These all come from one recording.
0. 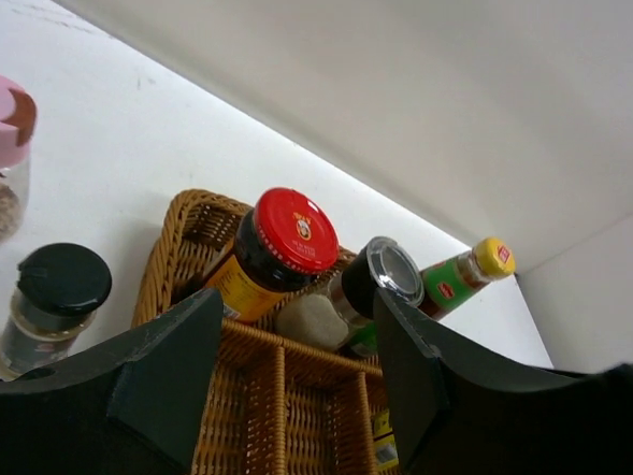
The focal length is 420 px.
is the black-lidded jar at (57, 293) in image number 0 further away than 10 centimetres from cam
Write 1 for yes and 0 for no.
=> 1
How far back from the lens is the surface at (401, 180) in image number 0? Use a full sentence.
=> Measured from the camera, the surface at (401, 180) in image number 0 is 73.9 centimetres away.
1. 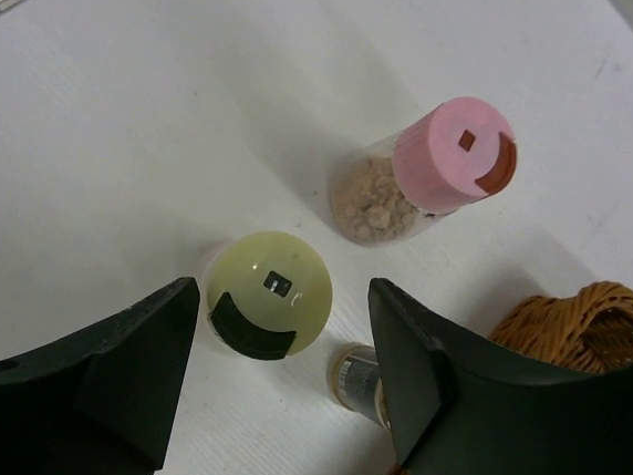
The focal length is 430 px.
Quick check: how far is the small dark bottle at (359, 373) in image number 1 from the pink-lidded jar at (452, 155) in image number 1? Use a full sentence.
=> The pink-lidded jar at (452, 155) in image number 1 lies at a distance from the small dark bottle at (359, 373) in image number 1 of about 12.1 centimetres.
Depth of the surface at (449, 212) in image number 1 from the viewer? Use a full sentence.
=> The surface at (449, 212) in image number 1 sits 21.8 centimetres from the camera.
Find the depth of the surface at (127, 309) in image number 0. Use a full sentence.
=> The surface at (127, 309) in image number 0 lies at roughly 32.0 centimetres from the camera.
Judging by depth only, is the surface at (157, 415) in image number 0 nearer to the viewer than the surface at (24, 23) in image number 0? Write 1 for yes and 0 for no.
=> 1
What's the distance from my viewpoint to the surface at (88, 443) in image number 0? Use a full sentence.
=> The camera's distance to the surface at (88, 443) in image number 0 comes out to 6.2 centimetres.
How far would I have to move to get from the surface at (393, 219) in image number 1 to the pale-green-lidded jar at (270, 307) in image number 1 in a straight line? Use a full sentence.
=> Going straight from the surface at (393, 219) in image number 1 to the pale-green-lidded jar at (270, 307) in image number 1 covers 11.2 centimetres.
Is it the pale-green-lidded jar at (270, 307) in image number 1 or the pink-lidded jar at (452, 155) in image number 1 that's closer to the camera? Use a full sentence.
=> Between the pink-lidded jar at (452, 155) in image number 1 and the pale-green-lidded jar at (270, 307) in image number 1, the nearer to the camera turns out to be the pale-green-lidded jar.
